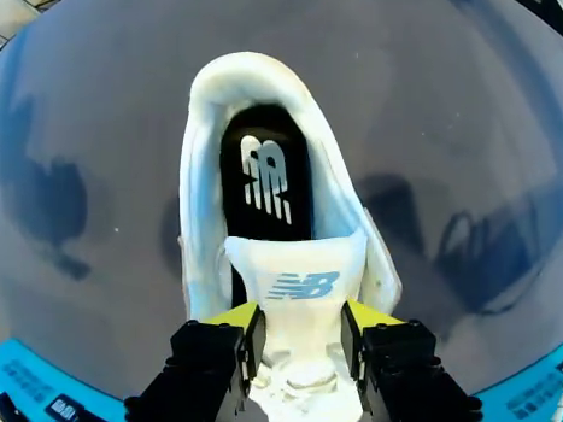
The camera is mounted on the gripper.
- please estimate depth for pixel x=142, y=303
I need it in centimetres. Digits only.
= 21.6
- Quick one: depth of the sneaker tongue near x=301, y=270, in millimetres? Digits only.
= 103
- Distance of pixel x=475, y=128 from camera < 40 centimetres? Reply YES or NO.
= YES
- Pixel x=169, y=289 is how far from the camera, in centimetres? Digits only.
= 21.4
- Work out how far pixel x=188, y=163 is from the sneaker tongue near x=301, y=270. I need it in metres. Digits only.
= 0.077
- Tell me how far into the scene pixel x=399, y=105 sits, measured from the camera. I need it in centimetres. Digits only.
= 19.9
